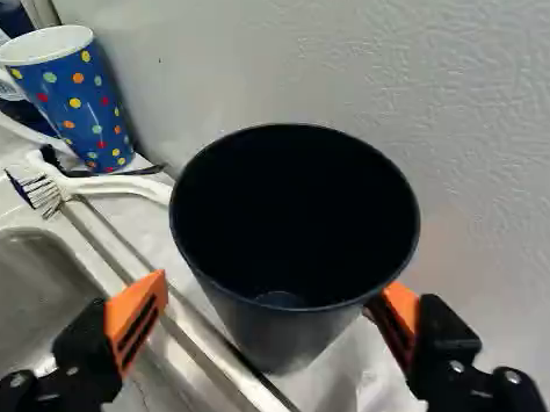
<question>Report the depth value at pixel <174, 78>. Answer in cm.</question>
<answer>roughly 23.1cm</answer>
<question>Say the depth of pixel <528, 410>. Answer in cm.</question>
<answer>roughly 8.9cm</answer>
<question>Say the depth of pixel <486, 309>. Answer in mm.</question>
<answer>roughly 156mm</answer>
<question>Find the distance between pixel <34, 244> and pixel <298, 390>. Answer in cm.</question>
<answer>roughly 31.9cm</answer>
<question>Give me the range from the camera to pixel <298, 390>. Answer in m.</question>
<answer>roughly 0.203m</answer>
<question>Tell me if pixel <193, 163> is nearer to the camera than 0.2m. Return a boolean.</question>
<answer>true</answer>
